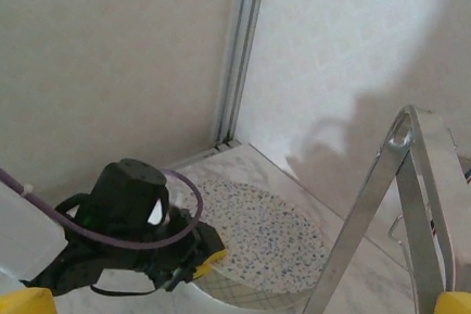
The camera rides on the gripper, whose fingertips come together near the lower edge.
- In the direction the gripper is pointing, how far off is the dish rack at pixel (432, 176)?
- 13.3 centimeters
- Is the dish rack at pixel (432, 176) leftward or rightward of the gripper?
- right
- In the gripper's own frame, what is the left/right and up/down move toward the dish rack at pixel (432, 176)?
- 10.0 centimeters to the right; 3.8 centimeters down
